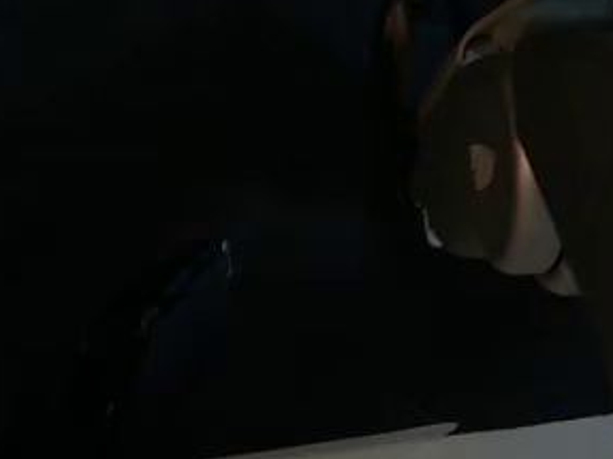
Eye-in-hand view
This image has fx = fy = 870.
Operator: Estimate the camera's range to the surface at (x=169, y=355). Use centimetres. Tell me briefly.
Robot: In camera coordinates, the surface at (x=169, y=355) has a depth of 9.5 centimetres.
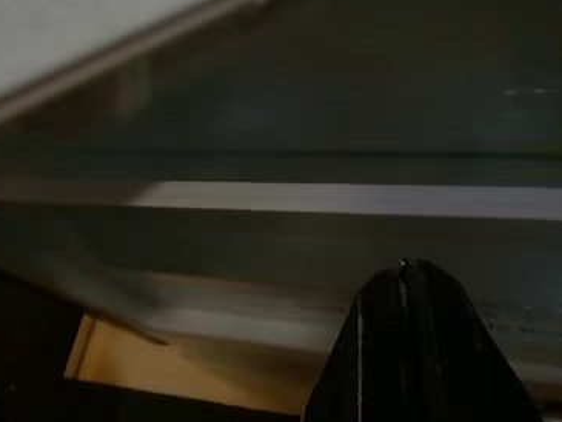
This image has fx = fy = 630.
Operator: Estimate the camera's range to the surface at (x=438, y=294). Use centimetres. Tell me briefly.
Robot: In camera coordinates, the surface at (x=438, y=294) has a depth of 9.0 centimetres.
